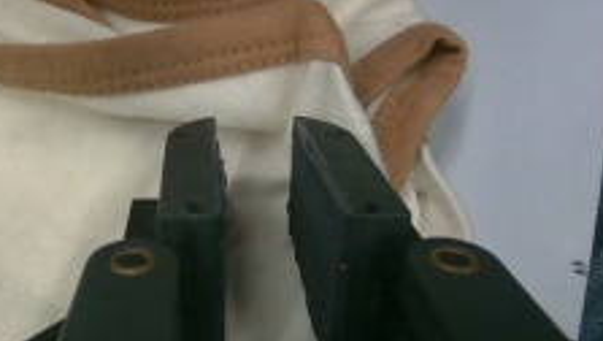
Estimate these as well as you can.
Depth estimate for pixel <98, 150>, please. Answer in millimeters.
111mm
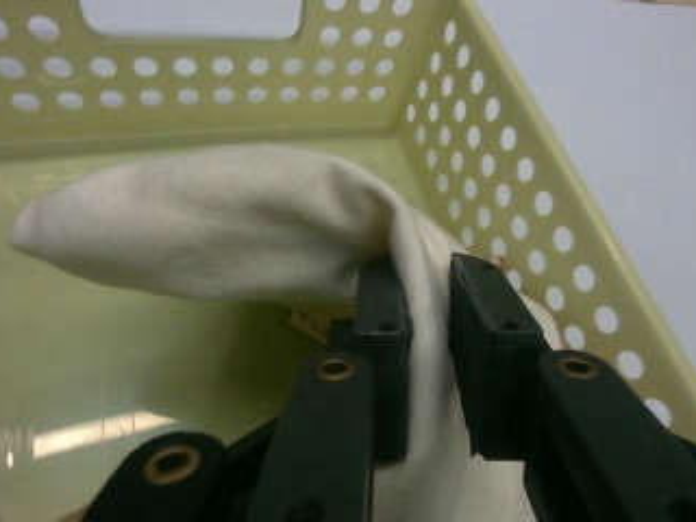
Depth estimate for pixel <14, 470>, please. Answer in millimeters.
151mm
